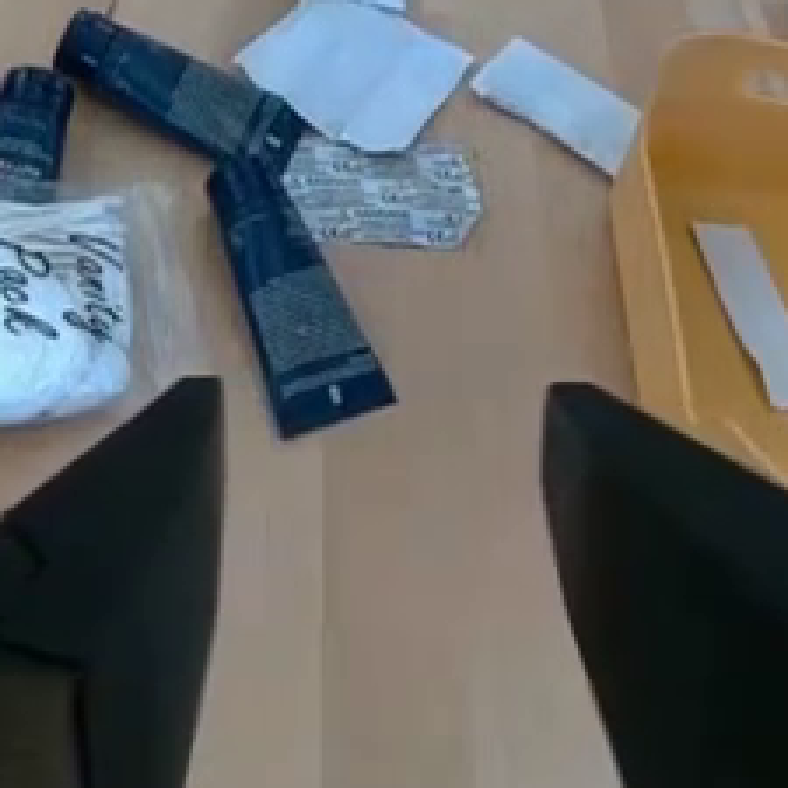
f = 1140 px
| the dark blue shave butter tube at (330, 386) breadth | 3.5 cm |
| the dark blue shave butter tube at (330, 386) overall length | 10.4 cm |
